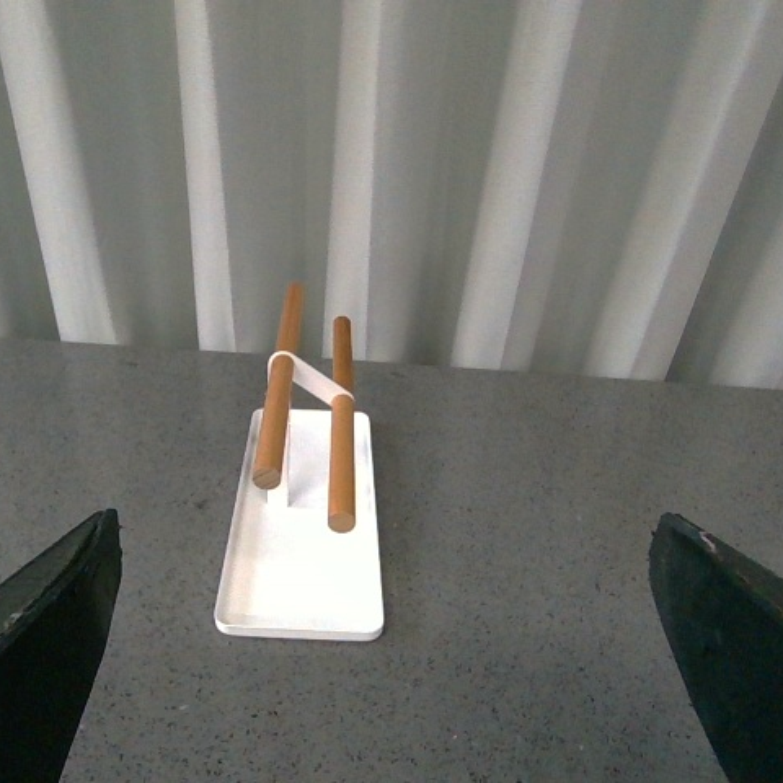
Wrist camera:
Operator: Check whether the white tray at [300, 579] lies right of the TCP.
Robot: No
Operator: Along the approach axis, how far is the white tray at [300, 579] ahead of the jaws?
Robot: 248 mm
